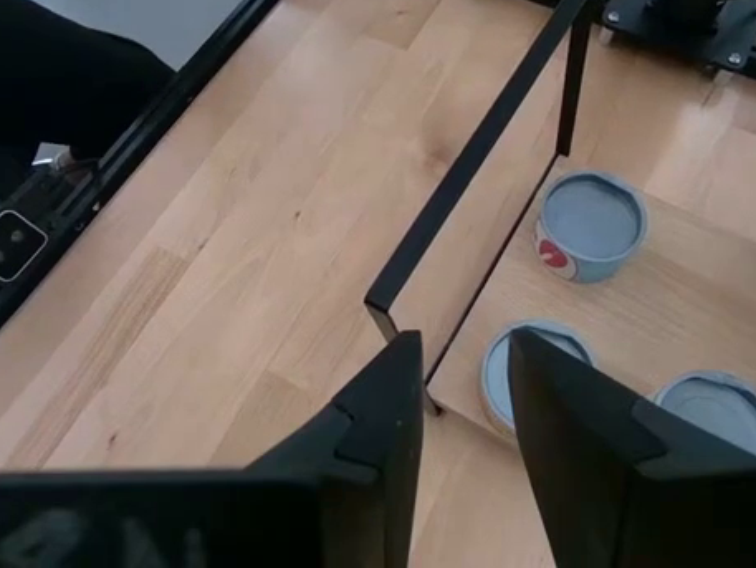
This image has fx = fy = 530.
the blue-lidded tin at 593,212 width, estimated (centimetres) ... 6
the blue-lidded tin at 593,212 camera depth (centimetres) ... 33
